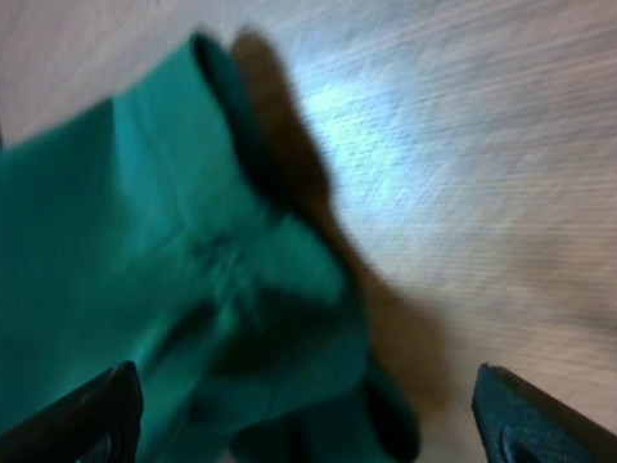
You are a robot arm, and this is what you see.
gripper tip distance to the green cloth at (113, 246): 141 mm
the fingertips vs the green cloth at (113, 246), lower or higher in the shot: lower
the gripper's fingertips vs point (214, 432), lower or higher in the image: higher
